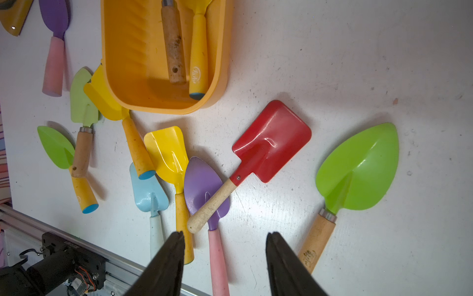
how far is the hand from the yellow shovel at (96, 89) at the finger tips about 13.7 inches
how far should the hand go to the side and up or down to be in front of the red shovel at (278, 134) right 2.5 inches / up 0.2 inches
Could you estimate how far the green shovel at (357, 172) is from the fingertips of the gripper? about 7.4 inches
Please say distance from gripper finger tip until the handle at (197, 220). about 6.0 inches
How far ahead of your fingertips is the red shovel at (278, 134), counting only the way the gripper faces? about 5.5 inches
